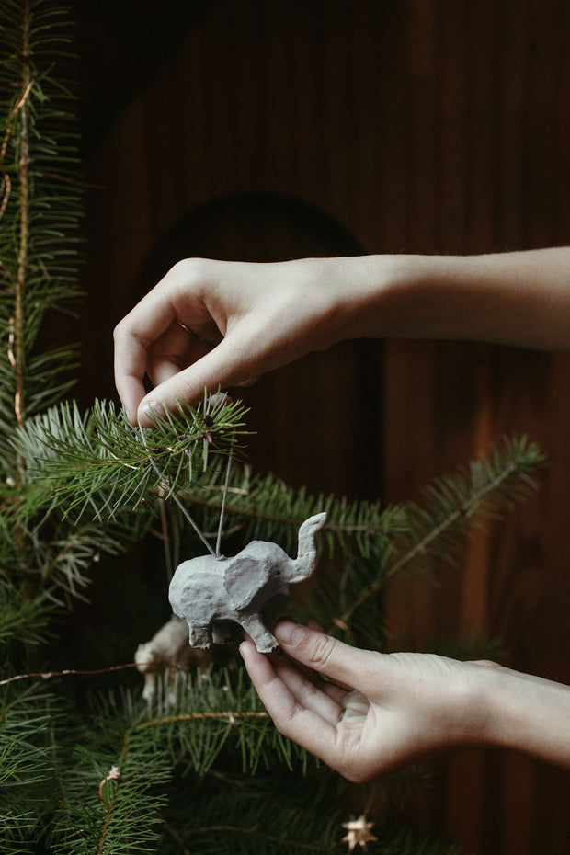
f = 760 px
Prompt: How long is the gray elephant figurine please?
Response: approx. 9.4 centimetres

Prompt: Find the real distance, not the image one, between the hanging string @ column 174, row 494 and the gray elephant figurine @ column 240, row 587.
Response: approx. 6.3 centimetres

